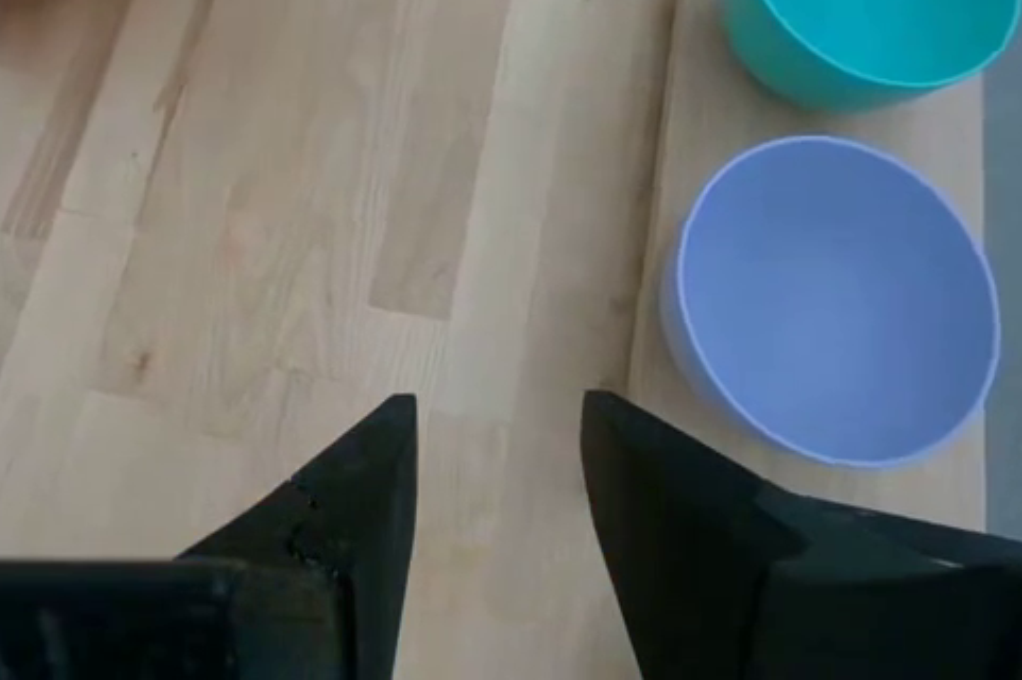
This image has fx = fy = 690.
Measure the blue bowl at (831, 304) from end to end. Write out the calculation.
True span ≈ 14.4 cm
Endpoints: (684, 225), (990, 378)
Span in pixels = sqrt((990 - 684)^2 + (378 - 225)^2) = 342 px
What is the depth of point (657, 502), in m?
0.08
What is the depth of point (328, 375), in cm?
38.5
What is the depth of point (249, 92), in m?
0.42
